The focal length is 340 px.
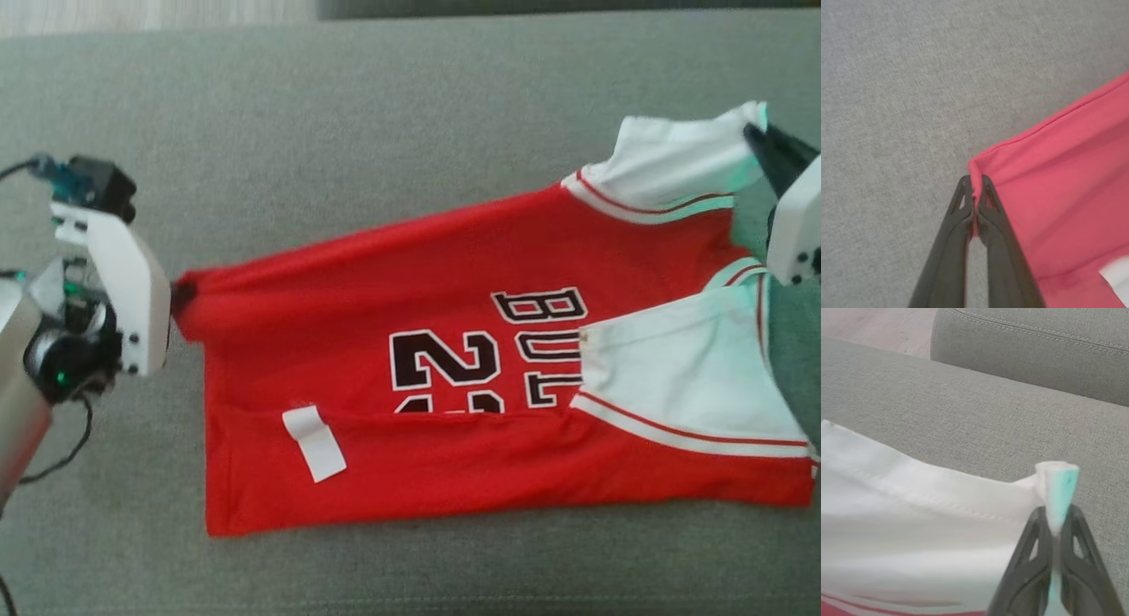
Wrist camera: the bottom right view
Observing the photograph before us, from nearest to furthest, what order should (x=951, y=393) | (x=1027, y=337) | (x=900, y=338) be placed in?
(x=951, y=393) < (x=1027, y=337) < (x=900, y=338)

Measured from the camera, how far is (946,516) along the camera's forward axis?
111mm

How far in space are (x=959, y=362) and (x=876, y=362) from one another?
0.182m

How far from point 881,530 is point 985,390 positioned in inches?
9.22

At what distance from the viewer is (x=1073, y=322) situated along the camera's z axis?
450mm

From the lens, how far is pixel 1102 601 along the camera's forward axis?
6.3cm

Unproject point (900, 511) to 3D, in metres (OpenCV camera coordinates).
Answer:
(-0.023, 0.016, 0.116)

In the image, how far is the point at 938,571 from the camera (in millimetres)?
111

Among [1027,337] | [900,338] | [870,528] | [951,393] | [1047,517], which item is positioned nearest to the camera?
[1047,517]

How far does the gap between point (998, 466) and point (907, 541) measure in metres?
0.140

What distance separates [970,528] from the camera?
0.108 meters

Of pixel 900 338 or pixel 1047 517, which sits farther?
pixel 900 338

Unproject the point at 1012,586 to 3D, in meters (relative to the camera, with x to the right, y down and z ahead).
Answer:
(0.008, 0.027, 0.070)

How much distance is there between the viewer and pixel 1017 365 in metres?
0.488

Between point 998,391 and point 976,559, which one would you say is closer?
point 976,559

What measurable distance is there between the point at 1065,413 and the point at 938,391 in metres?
0.117

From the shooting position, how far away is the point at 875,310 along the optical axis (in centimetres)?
124.8

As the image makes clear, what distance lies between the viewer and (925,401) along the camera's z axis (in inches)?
12.44

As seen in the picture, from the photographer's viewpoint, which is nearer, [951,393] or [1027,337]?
[951,393]

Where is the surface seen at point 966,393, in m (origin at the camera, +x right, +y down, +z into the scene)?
(-0.007, -0.062, 0.324)

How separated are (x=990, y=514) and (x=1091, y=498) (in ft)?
0.456

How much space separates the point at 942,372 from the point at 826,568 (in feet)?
0.864

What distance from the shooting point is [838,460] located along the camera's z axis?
126mm
